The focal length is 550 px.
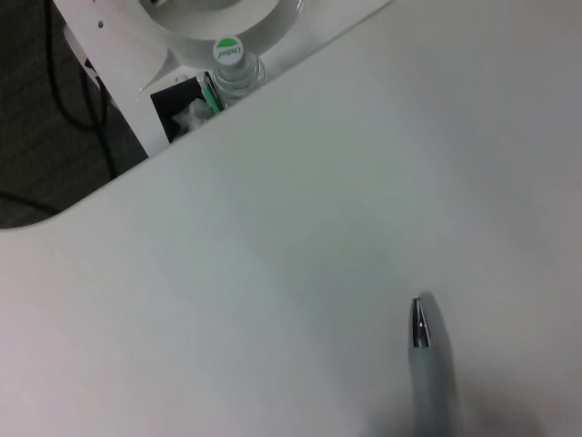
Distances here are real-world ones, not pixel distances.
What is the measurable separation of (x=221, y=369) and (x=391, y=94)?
0.118m

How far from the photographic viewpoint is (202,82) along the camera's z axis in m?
0.638

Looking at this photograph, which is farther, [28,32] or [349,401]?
[28,32]

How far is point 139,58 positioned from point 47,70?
0.414 meters

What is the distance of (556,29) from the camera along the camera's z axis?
203 mm

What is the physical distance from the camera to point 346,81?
0.674 feet

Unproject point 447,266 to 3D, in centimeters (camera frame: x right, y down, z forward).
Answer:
(5.4, 1.7, 19.8)

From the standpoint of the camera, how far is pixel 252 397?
19.8cm

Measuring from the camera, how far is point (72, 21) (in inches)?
30.17

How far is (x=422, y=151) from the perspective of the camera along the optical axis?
20.2 cm

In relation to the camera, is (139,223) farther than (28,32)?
No

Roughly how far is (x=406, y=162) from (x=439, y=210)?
21 millimetres

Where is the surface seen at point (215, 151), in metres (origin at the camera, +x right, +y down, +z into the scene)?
(-0.031, -0.026, 0.206)

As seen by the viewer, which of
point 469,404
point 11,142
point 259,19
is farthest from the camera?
point 11,142

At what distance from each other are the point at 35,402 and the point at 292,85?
0.490 ft

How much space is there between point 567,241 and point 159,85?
62.2 cm

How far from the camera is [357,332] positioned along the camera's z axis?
19.8cm

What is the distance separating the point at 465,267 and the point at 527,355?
3.7cm

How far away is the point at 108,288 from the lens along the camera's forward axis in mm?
204

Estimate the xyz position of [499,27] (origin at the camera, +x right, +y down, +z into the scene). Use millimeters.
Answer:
(74, -70, 204)

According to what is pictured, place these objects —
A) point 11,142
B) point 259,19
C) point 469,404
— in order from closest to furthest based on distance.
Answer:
point 469,404 < point 259,19 < point 11,142

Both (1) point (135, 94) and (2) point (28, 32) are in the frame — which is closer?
(1) point (135, 94)

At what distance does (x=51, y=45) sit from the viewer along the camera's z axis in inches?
41.56
